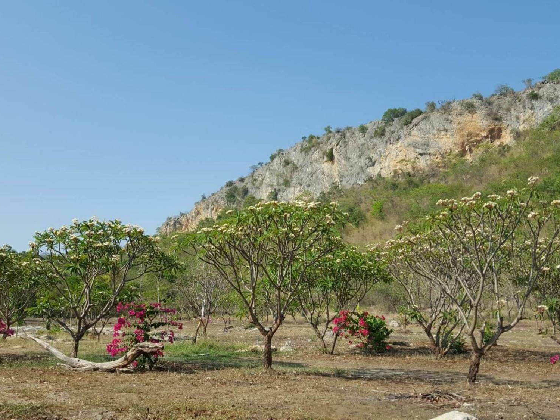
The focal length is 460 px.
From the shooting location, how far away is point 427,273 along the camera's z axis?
588 inches

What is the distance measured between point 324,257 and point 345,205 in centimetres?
6466

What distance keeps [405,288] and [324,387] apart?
7.99 m

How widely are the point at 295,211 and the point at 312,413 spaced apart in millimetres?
4159

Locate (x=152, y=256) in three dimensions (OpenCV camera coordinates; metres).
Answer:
(-3.64, 1.34, 12.97)

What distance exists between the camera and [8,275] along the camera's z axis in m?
14.1

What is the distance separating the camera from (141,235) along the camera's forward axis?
12.3 m

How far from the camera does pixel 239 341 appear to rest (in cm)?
2382

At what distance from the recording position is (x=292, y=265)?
1463cm

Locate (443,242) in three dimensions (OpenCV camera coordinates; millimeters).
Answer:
(4680, 922, 13321)

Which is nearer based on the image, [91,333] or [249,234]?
[249,234]

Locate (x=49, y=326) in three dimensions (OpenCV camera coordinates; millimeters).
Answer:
(-6498, 3280, 12625)

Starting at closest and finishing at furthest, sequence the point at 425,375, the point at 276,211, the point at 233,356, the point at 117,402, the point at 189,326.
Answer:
the point at 117,402
the point at 276,211
the point at 425,375
the point at 233,356
the point at 189,326

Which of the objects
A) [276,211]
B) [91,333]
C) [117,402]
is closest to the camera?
[117,402]

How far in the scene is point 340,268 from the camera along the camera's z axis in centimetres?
1626

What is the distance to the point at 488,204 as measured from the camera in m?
9.01

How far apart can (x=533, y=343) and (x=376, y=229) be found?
46.9 meters

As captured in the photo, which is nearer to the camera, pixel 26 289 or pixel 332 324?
pixel 26 289

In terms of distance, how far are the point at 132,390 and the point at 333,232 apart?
5.31m

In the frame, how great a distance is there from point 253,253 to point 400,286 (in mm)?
28462

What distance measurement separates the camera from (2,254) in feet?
43.0

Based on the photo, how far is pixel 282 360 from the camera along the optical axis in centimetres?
1539

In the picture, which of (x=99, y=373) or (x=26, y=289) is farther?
(x=26, y=289)
